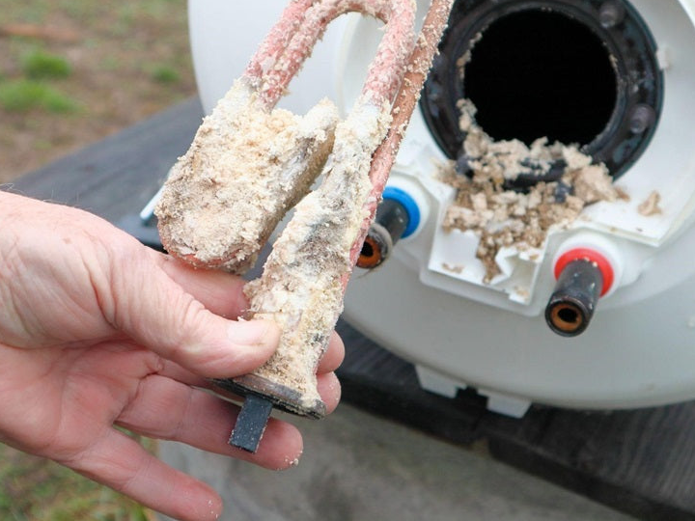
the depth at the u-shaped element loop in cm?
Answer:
64.5 cm.
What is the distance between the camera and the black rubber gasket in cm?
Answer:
72.5 cm.
